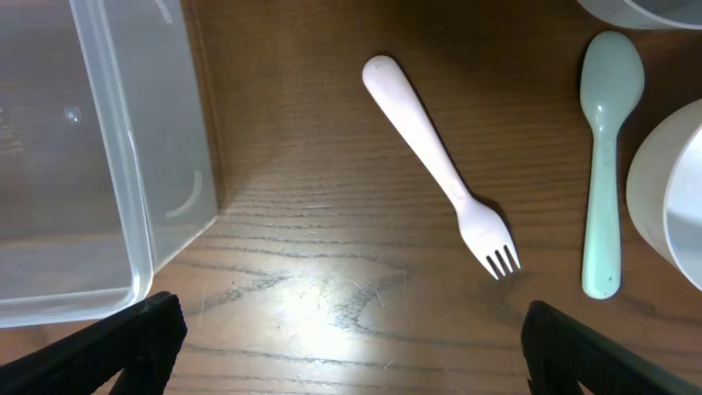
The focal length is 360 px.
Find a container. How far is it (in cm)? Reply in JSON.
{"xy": [108, 204], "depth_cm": 24.0}
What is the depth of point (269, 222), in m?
0.23
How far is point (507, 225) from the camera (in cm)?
22.5
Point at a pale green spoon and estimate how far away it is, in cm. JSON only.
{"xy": [612, 67], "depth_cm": 19.5}
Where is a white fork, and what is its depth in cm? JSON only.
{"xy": [486, 236], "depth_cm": 21.9}
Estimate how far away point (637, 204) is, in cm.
19.8
